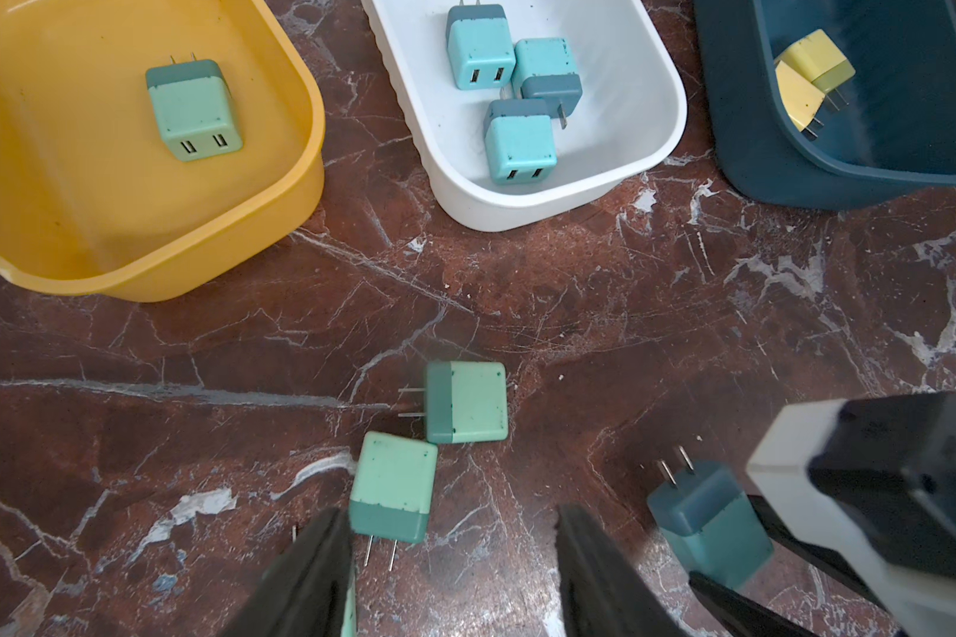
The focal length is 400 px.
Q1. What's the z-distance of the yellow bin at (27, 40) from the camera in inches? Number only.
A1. 10.0

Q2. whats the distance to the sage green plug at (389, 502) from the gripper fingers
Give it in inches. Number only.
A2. 4.7

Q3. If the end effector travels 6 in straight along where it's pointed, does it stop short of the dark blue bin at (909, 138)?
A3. yes

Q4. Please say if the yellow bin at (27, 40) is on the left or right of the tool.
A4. left

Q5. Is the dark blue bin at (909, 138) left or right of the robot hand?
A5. right

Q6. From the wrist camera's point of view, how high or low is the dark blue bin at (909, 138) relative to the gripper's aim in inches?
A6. 2.2 up

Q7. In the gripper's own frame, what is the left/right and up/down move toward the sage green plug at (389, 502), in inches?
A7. 1.2 left, then 3.4 down

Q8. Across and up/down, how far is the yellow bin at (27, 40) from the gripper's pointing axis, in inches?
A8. 10.8 left, then 4.5 up

